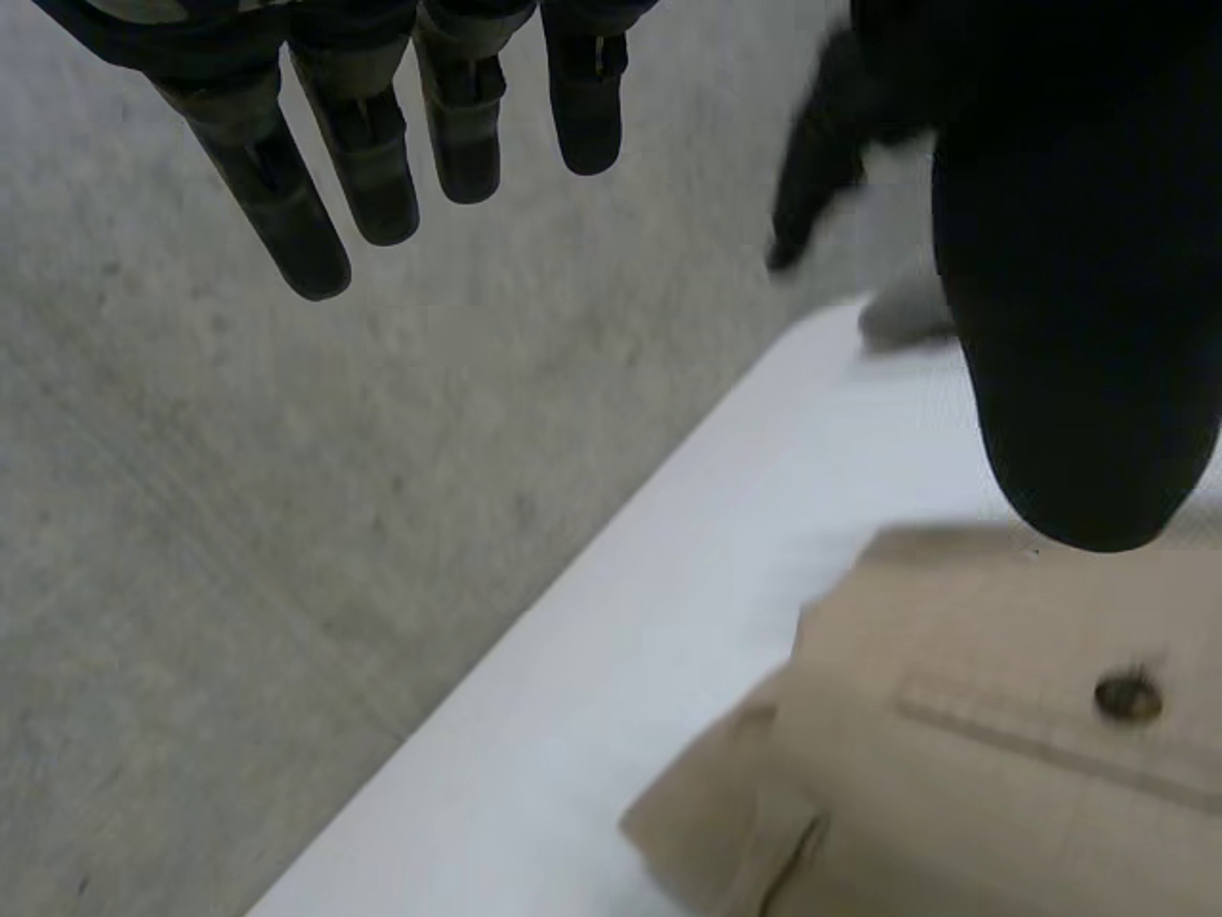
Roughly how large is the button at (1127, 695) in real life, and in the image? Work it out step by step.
Actual size ≈ 1.9 cm
Edges: (1120, 671), (1135, 723)
Apparent size = √((1135 - 1120)² + (723 - 671)²) = 54 px
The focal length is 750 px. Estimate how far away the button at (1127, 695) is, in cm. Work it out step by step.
Depth = focal length × actual size / apparent size = 750 × 1.9 / 54 = 26.4 cm
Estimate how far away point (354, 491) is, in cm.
62.9
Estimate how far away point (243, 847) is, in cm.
55.9
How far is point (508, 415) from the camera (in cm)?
71.3
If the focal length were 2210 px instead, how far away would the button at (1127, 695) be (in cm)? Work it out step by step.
Depth = focal length × actual size / apparent size = 2210 × 1.9 / 54 = 77.8 cm
